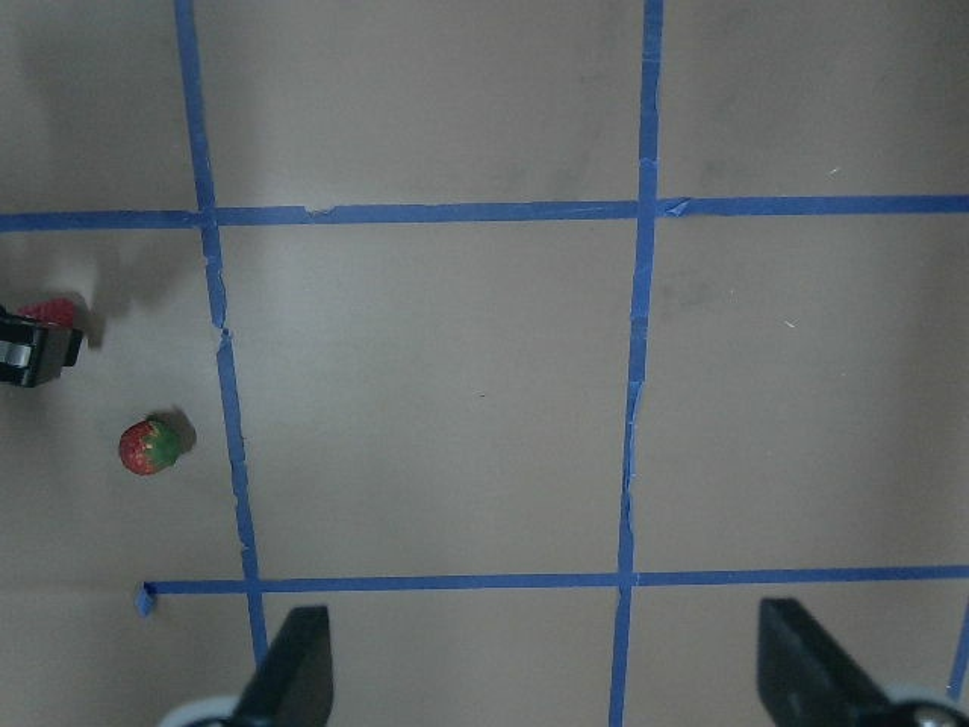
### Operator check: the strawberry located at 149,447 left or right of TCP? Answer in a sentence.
Relative to the end effector, the strawberry located at 149,447 falls on the left.

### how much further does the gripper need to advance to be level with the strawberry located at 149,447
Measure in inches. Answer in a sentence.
The axial distance from the jaws to the strawberry located at 149,447 is 9.3 inches.

